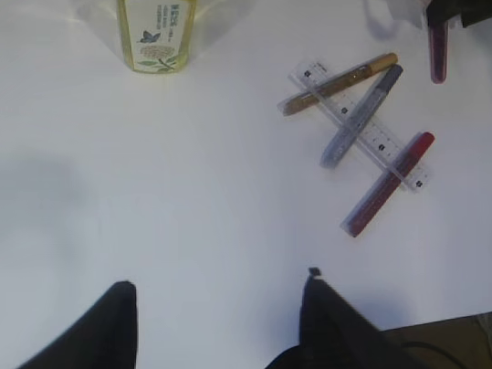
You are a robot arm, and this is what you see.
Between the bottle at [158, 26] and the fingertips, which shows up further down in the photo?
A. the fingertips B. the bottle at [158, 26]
A

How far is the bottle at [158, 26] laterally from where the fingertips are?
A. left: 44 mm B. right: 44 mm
A

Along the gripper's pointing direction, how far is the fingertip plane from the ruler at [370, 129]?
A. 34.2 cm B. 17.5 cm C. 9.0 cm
A

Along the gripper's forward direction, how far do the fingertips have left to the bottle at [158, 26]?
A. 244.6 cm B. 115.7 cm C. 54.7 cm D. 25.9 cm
D

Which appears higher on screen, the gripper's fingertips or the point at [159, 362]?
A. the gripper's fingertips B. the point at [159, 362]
A

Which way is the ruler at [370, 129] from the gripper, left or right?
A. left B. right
B

